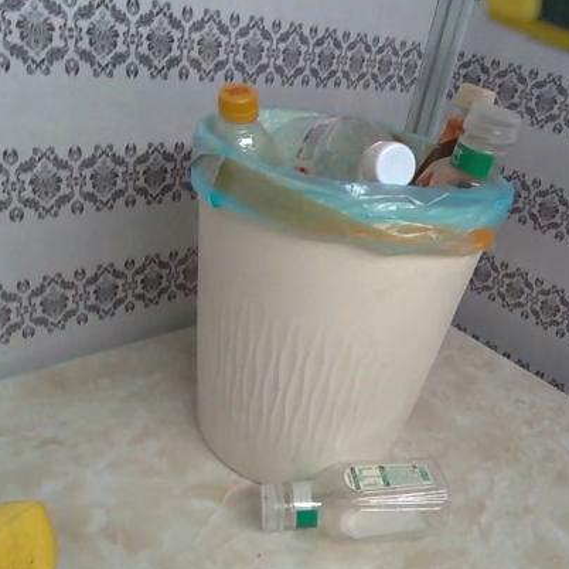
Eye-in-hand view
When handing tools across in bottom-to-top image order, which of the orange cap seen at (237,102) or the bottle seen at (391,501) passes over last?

the orange cap

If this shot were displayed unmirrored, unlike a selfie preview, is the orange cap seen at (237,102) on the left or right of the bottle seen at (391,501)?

left

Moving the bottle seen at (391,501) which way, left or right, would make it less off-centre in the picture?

left

